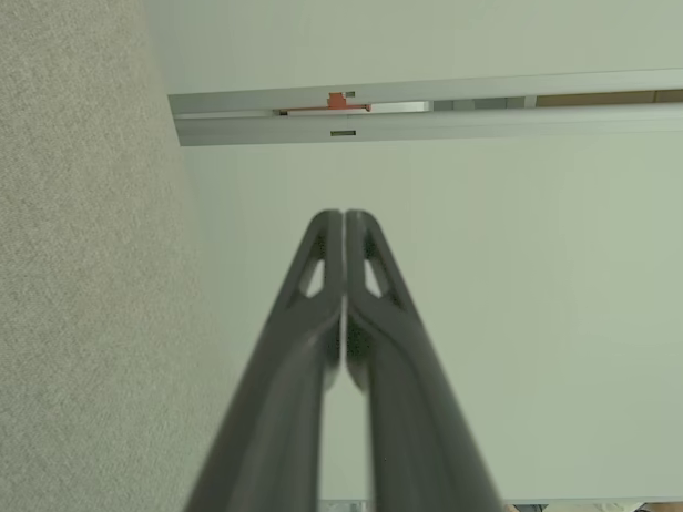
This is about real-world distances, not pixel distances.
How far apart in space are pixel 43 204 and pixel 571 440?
3.770ft

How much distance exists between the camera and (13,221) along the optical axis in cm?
21.7

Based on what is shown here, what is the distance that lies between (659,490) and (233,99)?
3.981 feet

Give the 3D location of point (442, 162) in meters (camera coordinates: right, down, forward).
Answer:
(0.145, -0.134, 0.763)

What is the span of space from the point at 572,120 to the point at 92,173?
642mm

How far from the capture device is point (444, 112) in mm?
727

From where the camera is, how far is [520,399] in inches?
41.88

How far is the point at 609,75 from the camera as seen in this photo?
68.8 centimetres

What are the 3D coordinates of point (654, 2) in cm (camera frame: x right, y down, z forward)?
(38.4, -30.9, 63.3)

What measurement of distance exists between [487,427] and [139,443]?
35.35 inches

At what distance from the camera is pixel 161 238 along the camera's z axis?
380 mm

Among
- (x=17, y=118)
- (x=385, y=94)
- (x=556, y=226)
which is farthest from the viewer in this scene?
(x=556, y=226)

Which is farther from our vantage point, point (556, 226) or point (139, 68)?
point (556, 226)

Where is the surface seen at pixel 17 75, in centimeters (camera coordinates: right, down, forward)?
(-13.8, -7.6, 21.7)

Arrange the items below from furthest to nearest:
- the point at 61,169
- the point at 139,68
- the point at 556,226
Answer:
the point at 556,226 → the point at 139,68 → the point at 61,169

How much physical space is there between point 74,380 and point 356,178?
0.566 meters

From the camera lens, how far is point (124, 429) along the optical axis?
0.319 m

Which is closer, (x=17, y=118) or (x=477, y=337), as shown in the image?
(x=17, y=118)

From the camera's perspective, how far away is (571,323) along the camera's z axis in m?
0.945

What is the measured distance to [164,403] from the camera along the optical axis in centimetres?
38.1

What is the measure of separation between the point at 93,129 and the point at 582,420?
108.8 cm

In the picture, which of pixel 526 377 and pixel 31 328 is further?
pixel 526 377

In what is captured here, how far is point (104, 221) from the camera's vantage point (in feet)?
0.965
